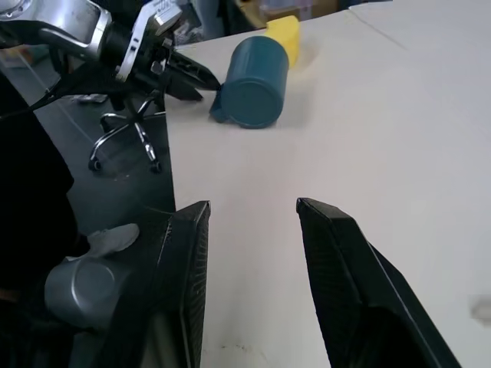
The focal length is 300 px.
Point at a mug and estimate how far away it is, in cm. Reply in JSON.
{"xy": [253, 81], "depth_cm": 32.8}
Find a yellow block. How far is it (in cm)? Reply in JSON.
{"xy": [285, 31], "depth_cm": 44.9}
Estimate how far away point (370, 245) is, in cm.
6.7
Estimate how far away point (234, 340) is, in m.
0.209
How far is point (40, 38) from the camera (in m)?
0.294
